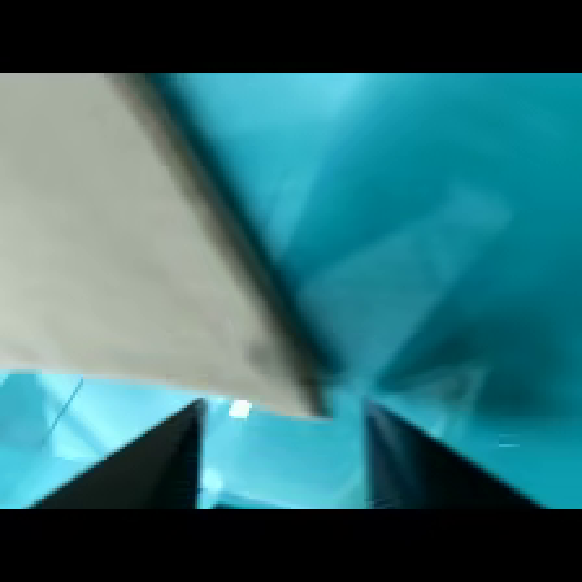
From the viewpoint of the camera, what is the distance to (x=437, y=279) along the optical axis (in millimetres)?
126

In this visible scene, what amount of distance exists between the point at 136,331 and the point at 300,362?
0.178 feet

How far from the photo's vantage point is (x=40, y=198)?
157 millimetres

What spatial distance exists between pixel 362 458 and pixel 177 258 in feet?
0.295

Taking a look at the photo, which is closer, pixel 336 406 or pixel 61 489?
pixel 61 489

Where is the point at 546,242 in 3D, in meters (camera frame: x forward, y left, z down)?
(0.110, -0.054, -0.015)

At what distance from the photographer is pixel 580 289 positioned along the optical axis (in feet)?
0.375

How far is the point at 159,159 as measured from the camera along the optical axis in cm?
13.0

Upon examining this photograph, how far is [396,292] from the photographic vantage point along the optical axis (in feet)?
0.436

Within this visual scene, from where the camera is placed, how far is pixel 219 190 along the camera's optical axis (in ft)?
0.433

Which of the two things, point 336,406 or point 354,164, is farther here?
point 336,406

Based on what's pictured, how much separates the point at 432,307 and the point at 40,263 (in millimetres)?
115

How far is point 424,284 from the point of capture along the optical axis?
12.8 cm

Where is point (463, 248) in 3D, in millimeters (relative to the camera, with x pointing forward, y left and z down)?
(118, -42, -15)

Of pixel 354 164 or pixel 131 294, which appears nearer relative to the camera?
pixel 354 164

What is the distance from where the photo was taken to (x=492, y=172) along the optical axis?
104 millimetres

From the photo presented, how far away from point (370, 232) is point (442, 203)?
0.055 feet

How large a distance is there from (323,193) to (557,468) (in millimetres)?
98

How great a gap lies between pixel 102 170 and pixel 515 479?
0.137 metres

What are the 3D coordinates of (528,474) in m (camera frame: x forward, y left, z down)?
(0.163, -0.075, 0.041)

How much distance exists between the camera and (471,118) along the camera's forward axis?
3.88 inches
